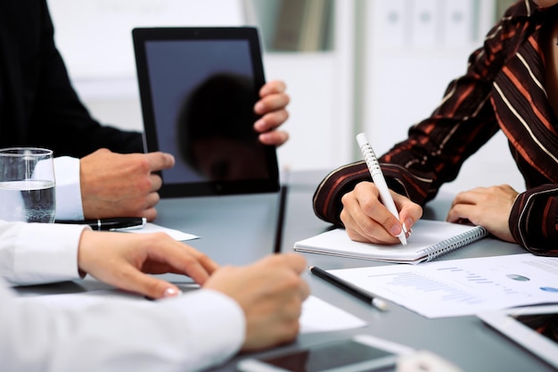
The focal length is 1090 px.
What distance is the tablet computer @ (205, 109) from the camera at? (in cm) 153 cm from the camera.
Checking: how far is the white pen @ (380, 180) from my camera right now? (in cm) Around 128 cm.
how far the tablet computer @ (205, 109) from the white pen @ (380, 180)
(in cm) Somewhere around 35 cm.
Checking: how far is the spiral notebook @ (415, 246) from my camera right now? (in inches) Approximately 49 in.
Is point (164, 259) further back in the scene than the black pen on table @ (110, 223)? no
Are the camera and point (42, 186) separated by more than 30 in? yes
